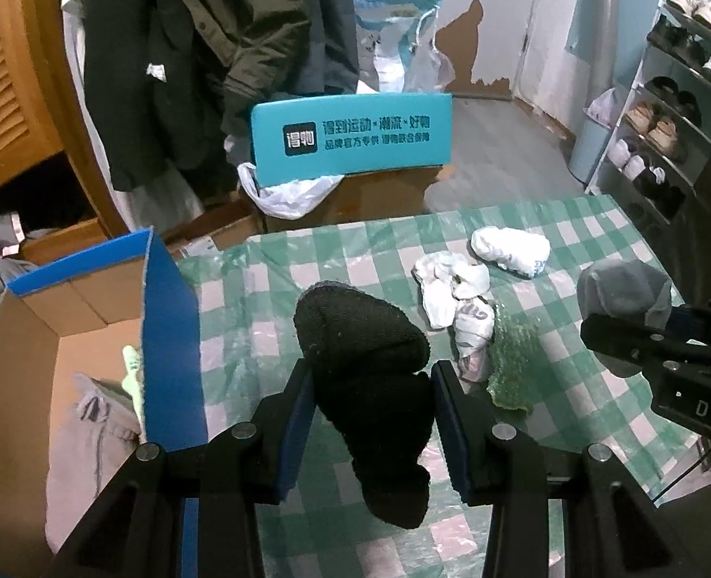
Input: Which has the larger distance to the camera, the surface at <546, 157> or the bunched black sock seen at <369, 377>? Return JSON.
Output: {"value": "surface at <546, 157>"}
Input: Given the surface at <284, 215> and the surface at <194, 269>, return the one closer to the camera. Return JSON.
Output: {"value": "surface at <194, 269>"}
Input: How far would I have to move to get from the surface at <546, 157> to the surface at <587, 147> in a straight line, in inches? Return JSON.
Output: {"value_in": 9.1}
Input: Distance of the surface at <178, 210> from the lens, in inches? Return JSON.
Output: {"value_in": 28.9}
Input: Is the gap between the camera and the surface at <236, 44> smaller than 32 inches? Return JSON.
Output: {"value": true}
